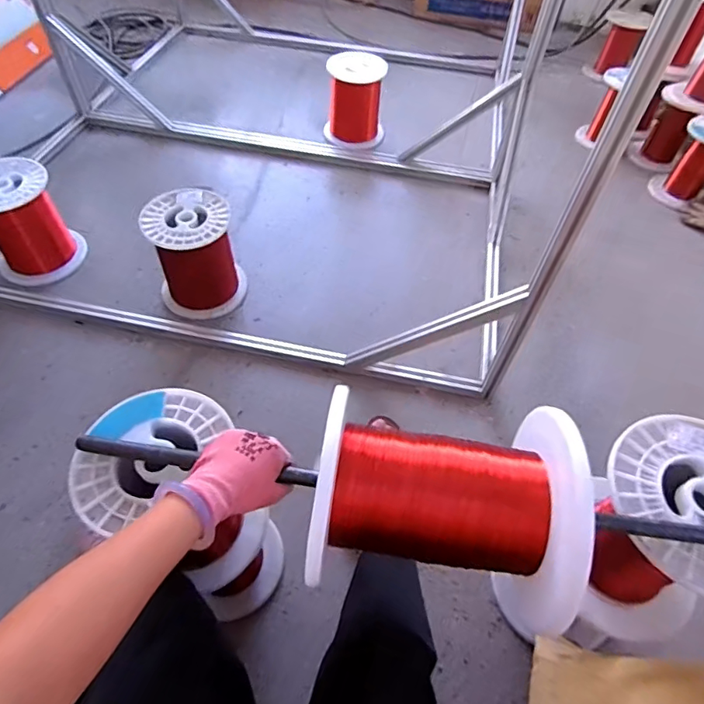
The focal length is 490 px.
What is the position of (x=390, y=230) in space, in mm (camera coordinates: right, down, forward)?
(115, -361, 1444)

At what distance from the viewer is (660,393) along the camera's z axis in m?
1.144

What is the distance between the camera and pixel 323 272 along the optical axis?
1.341 metres

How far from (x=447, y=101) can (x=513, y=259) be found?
119.2 cm

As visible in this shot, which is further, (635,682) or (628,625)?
(628,625)

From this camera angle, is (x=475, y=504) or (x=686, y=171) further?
(x=686, y=171)

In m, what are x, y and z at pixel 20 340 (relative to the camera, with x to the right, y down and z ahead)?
(-0.765, -0.029, 1.130)

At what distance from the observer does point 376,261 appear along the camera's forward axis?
136.9cm

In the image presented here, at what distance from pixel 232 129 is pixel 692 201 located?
1.505m

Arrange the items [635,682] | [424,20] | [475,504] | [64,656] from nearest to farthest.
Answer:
[64,656] → [475,504] → [635,682] → [424,20]

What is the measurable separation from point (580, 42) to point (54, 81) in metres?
2.042

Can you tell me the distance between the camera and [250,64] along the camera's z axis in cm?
200.7

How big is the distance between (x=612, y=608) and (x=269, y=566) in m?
0.530

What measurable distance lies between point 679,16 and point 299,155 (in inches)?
49.47

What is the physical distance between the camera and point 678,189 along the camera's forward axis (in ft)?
5.014

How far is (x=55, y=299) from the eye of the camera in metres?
1.220

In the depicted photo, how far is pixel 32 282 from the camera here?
48.40 inches

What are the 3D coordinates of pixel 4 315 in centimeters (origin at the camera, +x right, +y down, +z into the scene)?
(-83.1, -8.9, 116.8)

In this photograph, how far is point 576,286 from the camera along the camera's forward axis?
130.8 centimetres

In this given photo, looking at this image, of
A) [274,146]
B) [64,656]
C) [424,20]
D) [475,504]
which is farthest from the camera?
[424,20]

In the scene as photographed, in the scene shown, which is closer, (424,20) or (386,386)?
(386,386)

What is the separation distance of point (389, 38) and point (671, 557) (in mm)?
2550

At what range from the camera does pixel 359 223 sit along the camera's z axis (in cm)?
146.8
